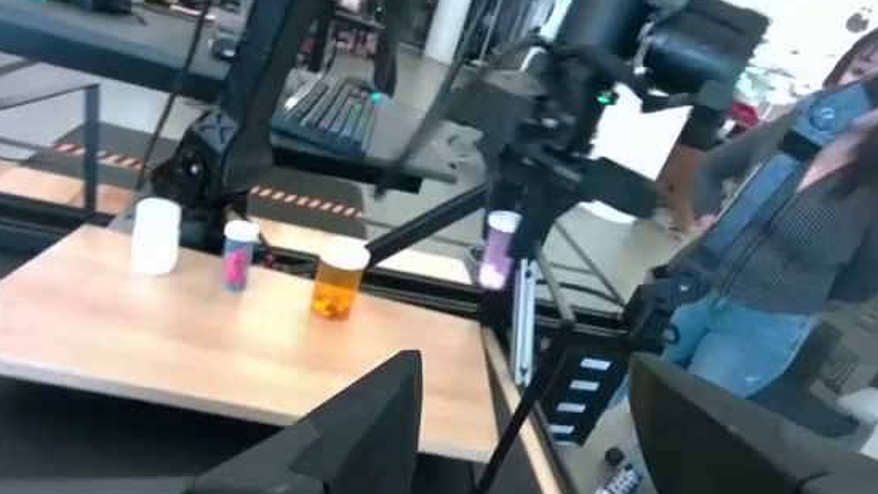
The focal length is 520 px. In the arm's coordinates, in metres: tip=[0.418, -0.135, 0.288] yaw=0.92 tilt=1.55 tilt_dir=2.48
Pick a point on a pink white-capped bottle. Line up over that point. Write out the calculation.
Pink white-capped bottle: at (498, 259)
Where the gripper would land: below the image
Offset right in the image ≈ 0.031 m
Offset up in the image ≈ 0.308 m
Image right, in the arm's axes = (cos(yaw), sin(yaw)) = (cos(0.92), sin(0.92)) = (0.606, 0.796)
Image up, in the arm's axes = (-sin(yaw), cos(yaw)) = (-0.796, 0.606)
Move = offset right × image right + offset up × image up = 0.031 × (0.606, 0.796) + 0.308 × (-0.796, 0.606) = (-0.226, 0.211) m
New position = tip + move = (0.418, -0.135) + (-0.226, 0.211) = (0.192, 0.076) m
Distance to move = √((-0.226)² + 0.211²) = 0.309 m
Lined up before moving (within 0.02 m)? 0.309 ≥ 0.02, so no
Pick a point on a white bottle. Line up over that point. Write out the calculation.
White bottle: at (157, 239)
Where the gripper would land: below the image
Offset right in the image ≈ -0.244 m
Offset up in the image ≈ 0.326 m
Image right, in the arm's axes = (cos(yaw), sin(yaw)) = (cos(0.92), sin(0.92)) = (0.606, 0.796)
Image up, in the arm's axes = (-sin(yaw), cos(yaw)) = (-0.796, 0.606)
Move = offset right × image right + offset up × image up = -0.244 × (0.606, 0.796) + 0.326 × (-0.796, 0.606) = (-0.407, 0.003) m
New position = tip + move = (0.418, -0.135) + (-0.407, 0.003) = (0.011, -0.132) m
Distance to move = √((-0.407)² + 0.003²) = 0.407 m
Lined up before moving (within 0.02 m)? 0.407 ≥ 0.02, so no
